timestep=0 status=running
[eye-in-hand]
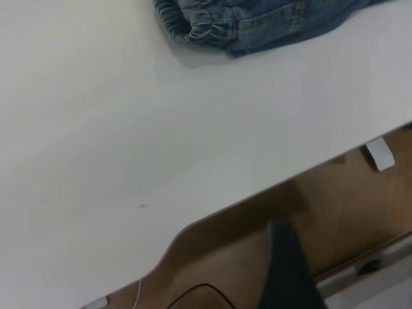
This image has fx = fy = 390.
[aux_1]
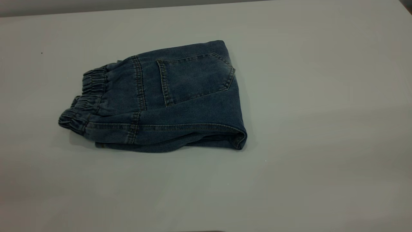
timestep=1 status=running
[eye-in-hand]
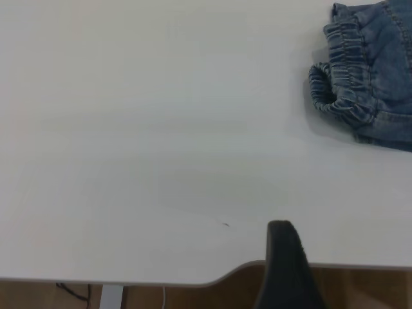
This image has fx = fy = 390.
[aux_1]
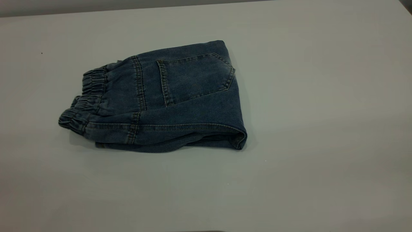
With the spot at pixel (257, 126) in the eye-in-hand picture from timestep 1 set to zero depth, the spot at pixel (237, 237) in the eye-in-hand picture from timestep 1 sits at -6.9 centimeters.
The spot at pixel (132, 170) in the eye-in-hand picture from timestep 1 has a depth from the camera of 45.6 centimeters.
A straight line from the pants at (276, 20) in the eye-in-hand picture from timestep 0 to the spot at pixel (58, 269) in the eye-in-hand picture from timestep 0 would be 34.5 centimeters long.
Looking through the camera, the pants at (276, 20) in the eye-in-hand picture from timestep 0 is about 44.3 centimeters away.
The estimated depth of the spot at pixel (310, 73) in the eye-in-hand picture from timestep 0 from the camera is 43.5 centimeters.
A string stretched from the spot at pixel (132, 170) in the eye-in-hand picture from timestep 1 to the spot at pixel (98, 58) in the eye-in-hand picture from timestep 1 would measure 18.5 centimeters.
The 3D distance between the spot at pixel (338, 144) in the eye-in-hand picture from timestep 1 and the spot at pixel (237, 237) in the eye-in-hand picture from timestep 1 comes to 16.3 centimeters.
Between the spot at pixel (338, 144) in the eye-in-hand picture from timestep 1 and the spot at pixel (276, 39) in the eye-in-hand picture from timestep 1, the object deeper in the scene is the spot at pixel (276, 39) in the eye-in-hand picture from timestep 1.
